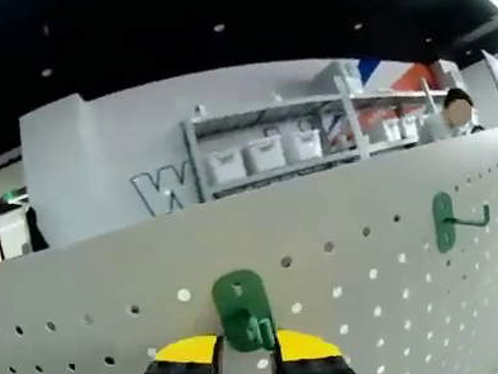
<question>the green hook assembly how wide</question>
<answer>25 millimeters.</answer>
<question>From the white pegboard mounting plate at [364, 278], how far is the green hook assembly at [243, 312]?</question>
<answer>72 millimeters.</answer>
